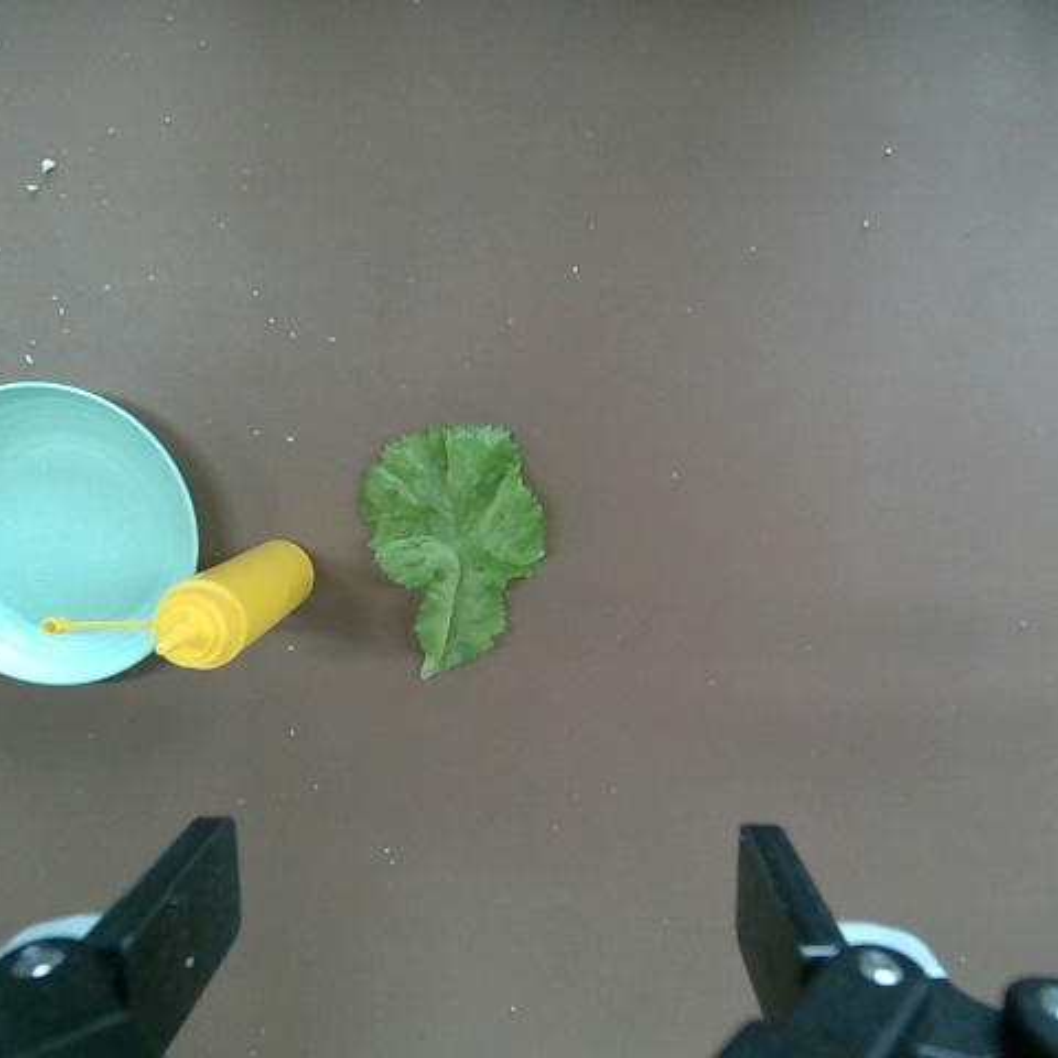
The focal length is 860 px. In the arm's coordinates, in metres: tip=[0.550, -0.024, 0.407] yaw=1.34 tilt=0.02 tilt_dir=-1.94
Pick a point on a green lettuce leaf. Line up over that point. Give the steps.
Green lettuce leaf: at (450, 512)
Where the gripper would land: (545, 553)
Offset right in the image ≈ -0.060 m
Offset up in the image ≈ 0.029 m
Image right, in the arm's axes = (cos(yaw), sin(yaw)) = (cos(1.34), sin(1.34)) = (0.229, 0.973)
Image up, in the arm's axes = (-sin(yaw), cos(yaw)) = (-0.973, 0.229)
Move = offset right × image right + offset up × image up = -0.060 × (0.229, 0.973) + 0.029 × (-0.973, 0.229) = (-0.042, -0.052) m
Target = tip + move = (0.550, -0.024) + (-0.042, -0.052) = (0.508, -0.076) m
Distance to move = √((-0.042)² + (-0.052)²) = 0.067 m
Already lined up (within 0.02 m)? 0.067 ≥ 0.02, so no
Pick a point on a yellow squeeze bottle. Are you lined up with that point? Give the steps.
Yellow squeeze bottle: at (217, 611)
Where the gripper would land: (545, 553)
Offset right in the image ≈ -0.162 m
Offset up in the image ≈ -0.007 m
Image right, in the arm's axes = (cos(yaw), sin(yaw)) = (cos(1.34), sin(1.34)) = (0.229, 0.973)
Image up, in the arm's axes = (-sin(yaw), cos(yaw)) = (-0.973, 0.229)
Move = offset right × image right + offset up × image up = -0.162 × (0.229, 0.973) + (-0.007) × (-0.973, 0.229) = (-0.030, -0.159) m
Target = tip + move = (0.550, -0.024) + (-0.030, -0.159) = (0.520, -0.183) m
Distance to move = √((-0.030)² + (-0.159)²) = 0.162 m
Lined up (within 0.02 m)? 0.162 ≥ 0.02, so no
